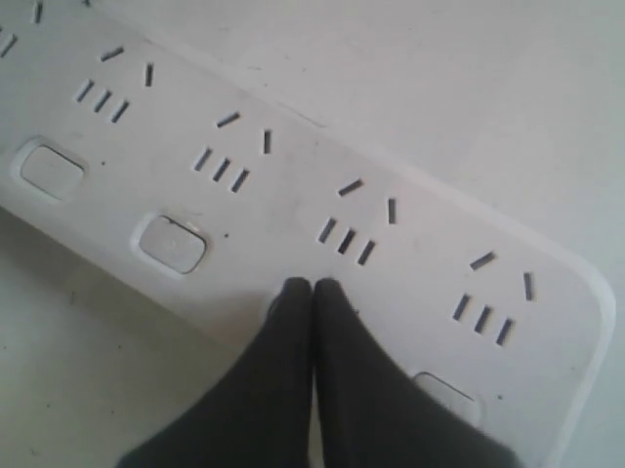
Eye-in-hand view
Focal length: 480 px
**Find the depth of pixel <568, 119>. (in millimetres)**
approx. 168 mm

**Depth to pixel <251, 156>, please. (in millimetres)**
approx. 132 mm

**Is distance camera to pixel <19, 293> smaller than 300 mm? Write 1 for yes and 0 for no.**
1

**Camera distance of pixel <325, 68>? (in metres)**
approx. 0.175 m

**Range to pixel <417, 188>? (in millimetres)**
approx. 132 mm

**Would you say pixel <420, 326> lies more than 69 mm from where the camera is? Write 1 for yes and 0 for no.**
1

